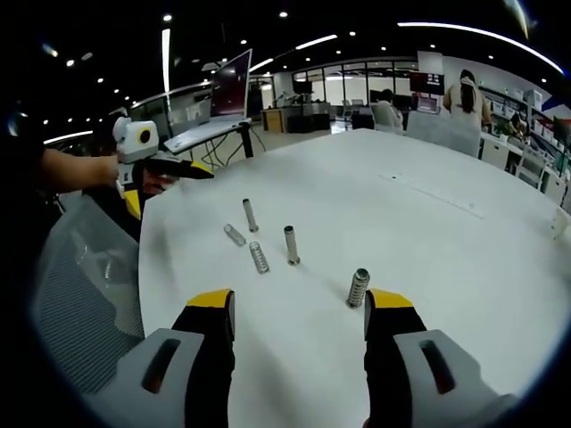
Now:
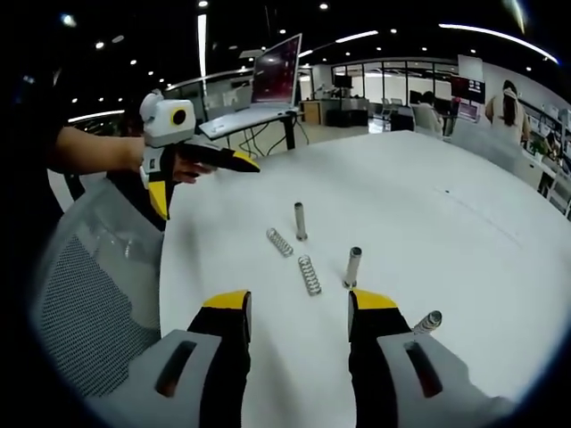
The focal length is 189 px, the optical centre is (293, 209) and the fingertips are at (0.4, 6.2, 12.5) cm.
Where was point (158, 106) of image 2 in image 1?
[127, 128]
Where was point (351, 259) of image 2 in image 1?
[286, 236]
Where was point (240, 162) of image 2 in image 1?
[197, 171]
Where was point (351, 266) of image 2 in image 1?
[288, 243]
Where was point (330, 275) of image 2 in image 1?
[277, 256]
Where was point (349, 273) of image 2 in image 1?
[289, 250]
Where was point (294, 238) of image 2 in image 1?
[247, 230]
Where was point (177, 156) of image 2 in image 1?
[146, 171]
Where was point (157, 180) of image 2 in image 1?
[131, 189]
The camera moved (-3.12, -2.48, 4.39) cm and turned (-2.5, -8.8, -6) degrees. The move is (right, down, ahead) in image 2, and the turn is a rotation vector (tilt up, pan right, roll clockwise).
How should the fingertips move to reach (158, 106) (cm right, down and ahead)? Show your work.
Match in image 1: (127, 128)
Lens distortion: too large to triangulate
Depth by eye ≈ 15.9 cm
Right of the camera ≈ -16.3 cm
Down from the camera ≈ -12.4 cm
From the fingertips = (right, down, depth) − fingertips = (-16.3, -12.4, 15.9) − (0.4, 6.2, 12.5) = (-16.7, -18.6, 3.4) cm
If I closed now, would that point be between the fingertips? no
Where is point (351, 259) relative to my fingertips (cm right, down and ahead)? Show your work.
Match in image 1: (286, 236)
Lens distortion: small
With the camera's turn undone = (286, 236) rotated by (2.5, 8.8, 6) degrees = (313, 228)
Parallax in x = 313 − 351 = -38 px
Pixels from centre = 313 − 293 = 20 px
Depth = (focal length × move right − pixels from centre × move ahead) ÷ parallax = (189 × (-3.12) − 20 × 4.39) ÷ (-38) = (-589.68 − 87.8) ÷ (-38) = -677.48 ÷ (-38) = 17.8 cm
Right of the camera ≈ 5.7 cm
Down from the camera ≈ 5.0 cm
From the fingertips = (right, down, depth) − fingertips = (5.7, 5.0, 17.8) − (0.4, 6.2, 12.5) = (5.3, -1.2, 5.3) cm
If I closed now, would that point be between the fingertips? no
